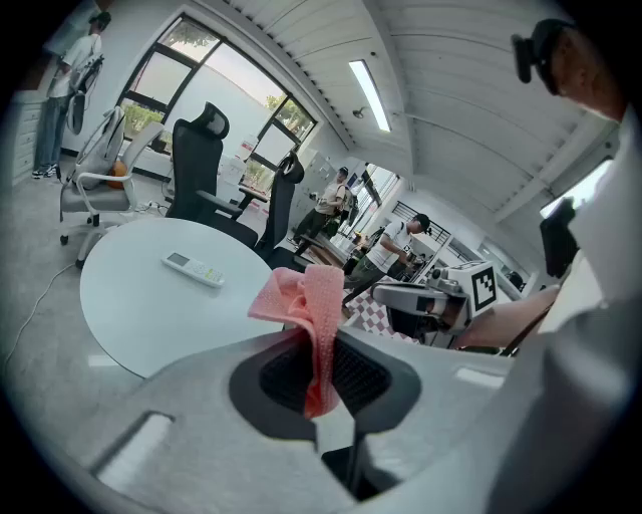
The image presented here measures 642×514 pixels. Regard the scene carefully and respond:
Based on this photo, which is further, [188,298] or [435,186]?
[435,186]

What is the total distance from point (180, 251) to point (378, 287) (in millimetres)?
470

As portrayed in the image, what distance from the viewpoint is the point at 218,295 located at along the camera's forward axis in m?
0.305

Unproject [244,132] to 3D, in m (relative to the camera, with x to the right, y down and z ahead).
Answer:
(-1.525, -2.386, 2.333)

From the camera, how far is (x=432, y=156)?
2.014 meters

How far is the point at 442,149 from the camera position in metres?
1.704

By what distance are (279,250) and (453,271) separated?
1.176 metres

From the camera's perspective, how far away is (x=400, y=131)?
201.2cm

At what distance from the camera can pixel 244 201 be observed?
1119 millimetres

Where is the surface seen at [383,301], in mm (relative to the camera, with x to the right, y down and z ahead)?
(83, 66, 190)

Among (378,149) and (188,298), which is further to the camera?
(378,149)

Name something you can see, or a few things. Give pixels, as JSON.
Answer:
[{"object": "cloth", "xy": [307, 296]}]

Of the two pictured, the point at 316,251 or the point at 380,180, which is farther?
the point at 380,180

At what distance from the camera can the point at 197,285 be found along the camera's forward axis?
284 millimetres

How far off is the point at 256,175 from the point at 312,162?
1304 millimetres

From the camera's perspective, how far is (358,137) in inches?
123.99

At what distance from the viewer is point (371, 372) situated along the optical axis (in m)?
0.061

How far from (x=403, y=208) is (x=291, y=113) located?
14.926ft
